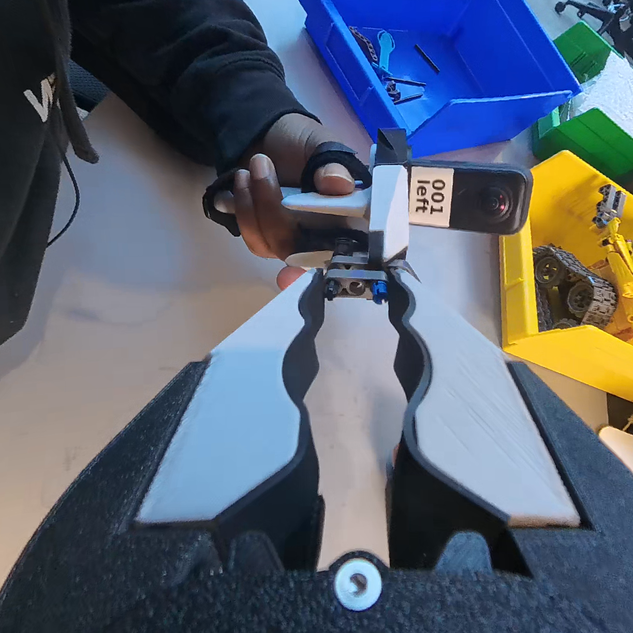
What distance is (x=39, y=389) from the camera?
25.3 centimetres

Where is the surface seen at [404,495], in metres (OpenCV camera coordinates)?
(0.018, 0.035, 0.079)

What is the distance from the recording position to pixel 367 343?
0.350 metres

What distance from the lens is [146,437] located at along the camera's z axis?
0.080 m

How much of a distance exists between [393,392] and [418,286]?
0.785 feet

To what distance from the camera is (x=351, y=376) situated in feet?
1.092

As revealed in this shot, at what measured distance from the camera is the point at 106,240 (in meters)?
0.298

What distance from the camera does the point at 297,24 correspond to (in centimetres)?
46.4

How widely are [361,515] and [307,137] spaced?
26.1 centimetres

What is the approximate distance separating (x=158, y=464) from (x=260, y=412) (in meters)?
0.019

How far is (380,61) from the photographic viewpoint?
0.486 meters

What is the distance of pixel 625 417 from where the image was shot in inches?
17.91

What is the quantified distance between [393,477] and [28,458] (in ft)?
0.739

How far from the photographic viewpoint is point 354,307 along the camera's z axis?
1.175 ft

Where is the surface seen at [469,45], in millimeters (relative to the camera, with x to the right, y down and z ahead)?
(225, -386, 574)

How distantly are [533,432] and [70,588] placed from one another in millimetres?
75

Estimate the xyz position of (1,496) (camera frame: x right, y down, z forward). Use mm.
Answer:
(-155, 91, 230)
